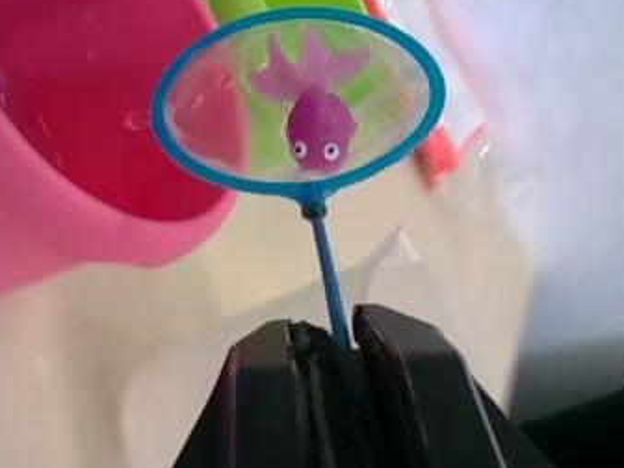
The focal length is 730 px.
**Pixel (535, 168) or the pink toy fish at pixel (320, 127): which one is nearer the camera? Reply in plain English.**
Of pixel (535, 168) and the pink toy fish at pixel (320, 127), the lower depth value goes to the pink toy fish at pixel (320, 127).

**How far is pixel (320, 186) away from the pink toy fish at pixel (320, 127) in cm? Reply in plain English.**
As the crow flies, pixel (320, 186) to the pink toy fish at pixel (320, 127) is 1.7 centimetres.

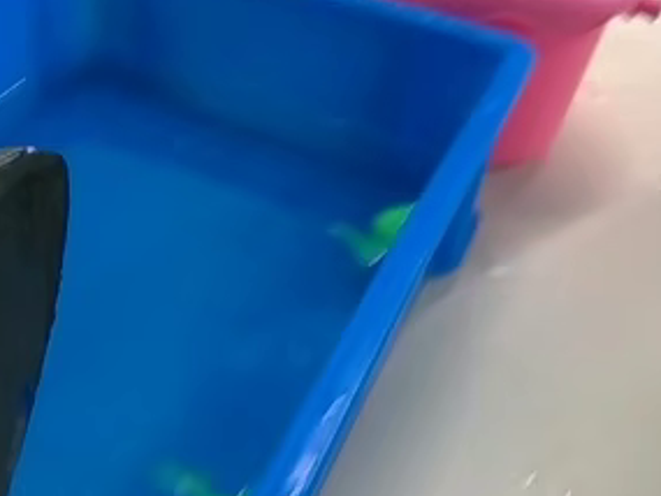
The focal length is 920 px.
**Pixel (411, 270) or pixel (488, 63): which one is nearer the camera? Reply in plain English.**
Of pixel (411, 270) and pixel (488, 63), the lower depth value goes to pixel (411, 270).

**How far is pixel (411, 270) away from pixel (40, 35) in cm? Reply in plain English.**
As the crow flies, pixel (411, 270) to pixel (40, 35) is 20.0 centimetres.

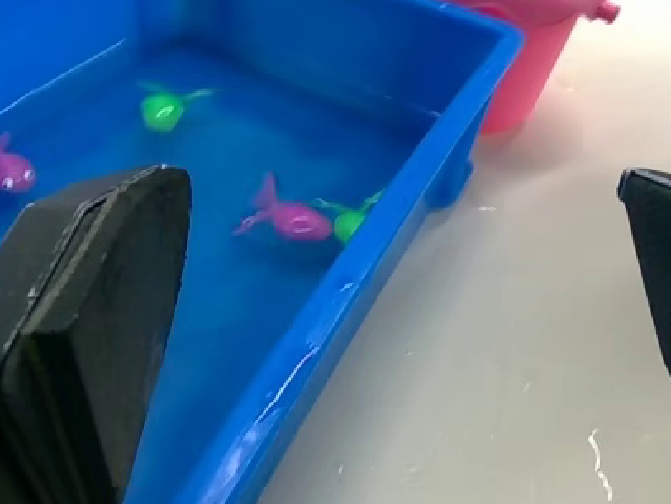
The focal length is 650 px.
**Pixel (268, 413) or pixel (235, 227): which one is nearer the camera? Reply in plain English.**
Of pixel (268, 413) and pixel (235, 227), the lower depth value goes to pixel (268, 413).

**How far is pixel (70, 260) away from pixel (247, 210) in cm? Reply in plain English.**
As the crow flies, pixel (70, 260) to pixel (247, 210) is 19.9 centimetres.

